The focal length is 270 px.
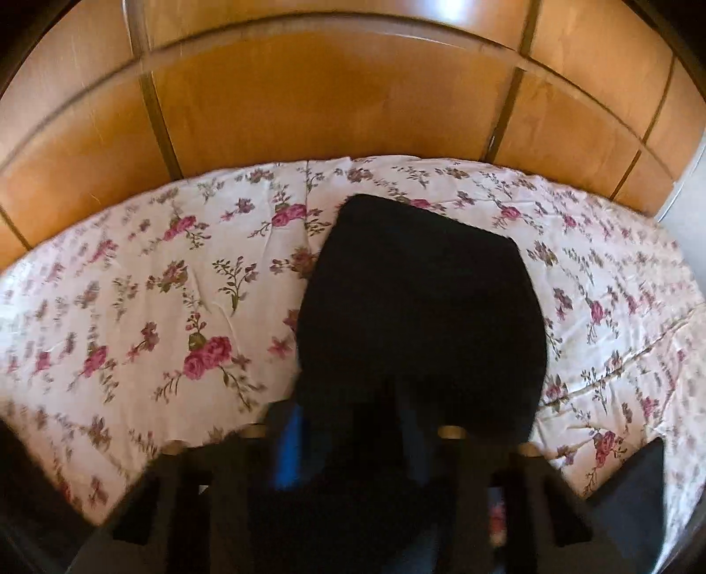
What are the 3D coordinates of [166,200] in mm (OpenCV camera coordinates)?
(-210, -122, 239)

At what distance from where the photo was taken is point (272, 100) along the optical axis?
0.659 ft

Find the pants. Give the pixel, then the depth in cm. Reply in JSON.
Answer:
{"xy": [424, 309], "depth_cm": 17.4}

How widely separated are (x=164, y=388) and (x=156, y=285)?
0.09 m

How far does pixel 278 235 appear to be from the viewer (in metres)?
0.21

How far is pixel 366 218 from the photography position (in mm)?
211

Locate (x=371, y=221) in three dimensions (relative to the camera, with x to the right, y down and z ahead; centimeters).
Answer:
(1.7, -6.9, 21.1)

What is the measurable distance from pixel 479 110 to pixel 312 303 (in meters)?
0.29

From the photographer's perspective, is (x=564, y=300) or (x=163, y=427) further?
(x=564, y=300)

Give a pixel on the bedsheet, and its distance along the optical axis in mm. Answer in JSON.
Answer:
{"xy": [155, 309], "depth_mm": 172}

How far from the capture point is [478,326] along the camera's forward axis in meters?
0.17

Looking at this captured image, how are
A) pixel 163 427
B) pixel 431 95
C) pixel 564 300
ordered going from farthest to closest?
pixel 431 95
pixel 564 300
pixel 163 427

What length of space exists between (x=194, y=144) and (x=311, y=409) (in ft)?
0.94

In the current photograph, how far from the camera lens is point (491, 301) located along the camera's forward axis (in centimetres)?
18.0

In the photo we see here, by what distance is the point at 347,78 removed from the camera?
19.2cm

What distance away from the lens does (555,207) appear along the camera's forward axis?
259 mm

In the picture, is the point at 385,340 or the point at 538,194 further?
the point at 538,194

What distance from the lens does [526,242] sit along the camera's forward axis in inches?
8.53

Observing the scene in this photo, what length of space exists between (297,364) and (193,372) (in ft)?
0.23
